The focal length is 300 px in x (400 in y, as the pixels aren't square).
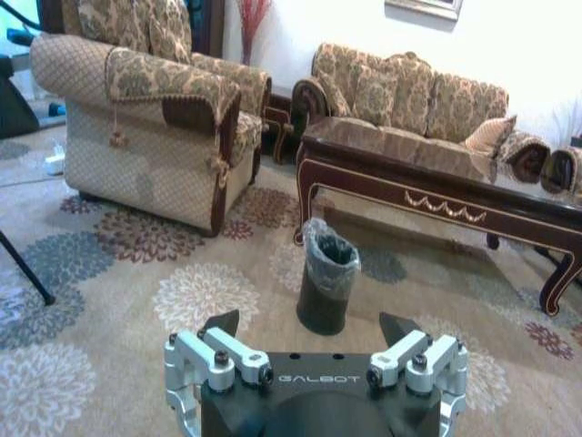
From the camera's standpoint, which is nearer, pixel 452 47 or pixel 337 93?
pixel 337 93

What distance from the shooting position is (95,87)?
1.418 meters

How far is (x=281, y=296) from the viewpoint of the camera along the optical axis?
143.0 cm

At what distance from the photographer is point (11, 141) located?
7.244 feet

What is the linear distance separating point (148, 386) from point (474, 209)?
1.701m

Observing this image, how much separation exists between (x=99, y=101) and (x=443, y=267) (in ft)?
7.068

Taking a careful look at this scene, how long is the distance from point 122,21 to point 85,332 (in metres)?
1.195

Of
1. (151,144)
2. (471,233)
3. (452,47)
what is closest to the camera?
(151,144)

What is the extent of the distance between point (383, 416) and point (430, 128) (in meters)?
3.448

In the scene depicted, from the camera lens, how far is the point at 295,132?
2.808 meters

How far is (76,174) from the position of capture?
167.7 centimetres

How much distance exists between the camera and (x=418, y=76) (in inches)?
123.62

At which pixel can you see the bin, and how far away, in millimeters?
[327,283], 1229 millimeters

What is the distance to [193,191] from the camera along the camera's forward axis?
1.609 metres

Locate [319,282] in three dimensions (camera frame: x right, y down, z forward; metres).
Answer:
(0.101, 0.201, 1.222)

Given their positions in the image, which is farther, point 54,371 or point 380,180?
point 380,180

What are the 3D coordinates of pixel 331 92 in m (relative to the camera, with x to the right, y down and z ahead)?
(0.341, -0.894, 2.791)

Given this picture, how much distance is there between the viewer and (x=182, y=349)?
0.162m
